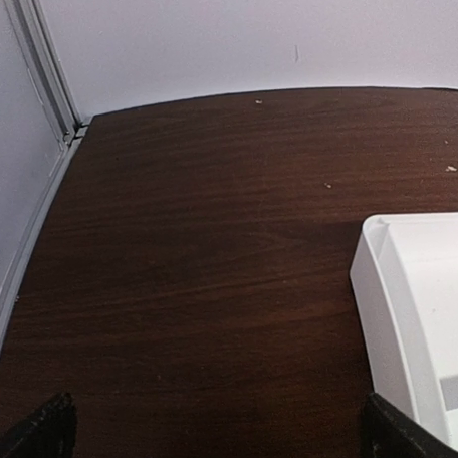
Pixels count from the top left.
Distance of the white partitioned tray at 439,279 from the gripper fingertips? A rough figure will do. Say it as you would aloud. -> sixteen centimetres
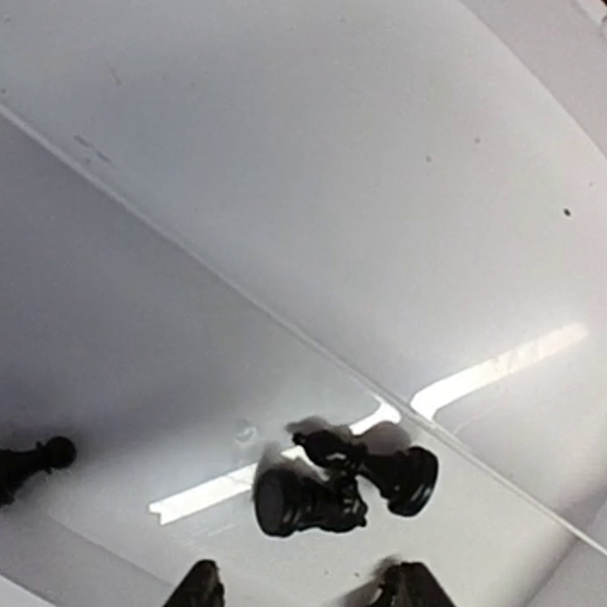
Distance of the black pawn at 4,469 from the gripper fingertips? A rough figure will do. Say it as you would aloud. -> eight centimetres
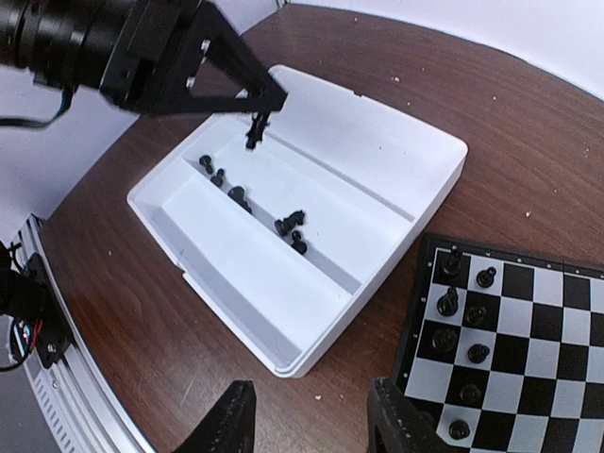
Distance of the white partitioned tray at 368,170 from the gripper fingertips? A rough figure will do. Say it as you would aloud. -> twenty-seven centimetres
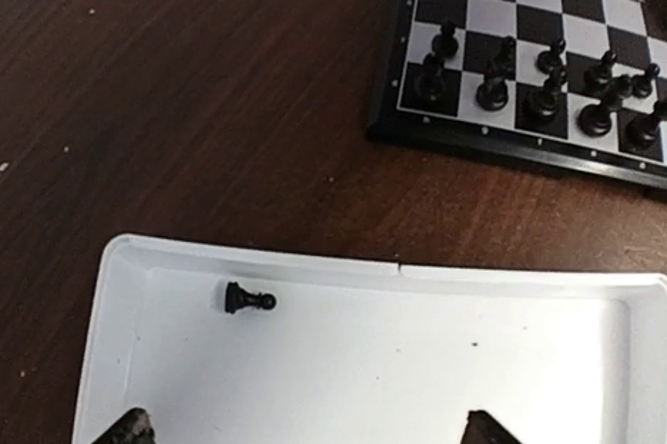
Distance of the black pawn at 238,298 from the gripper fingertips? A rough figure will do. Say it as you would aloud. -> fourteen centimetres
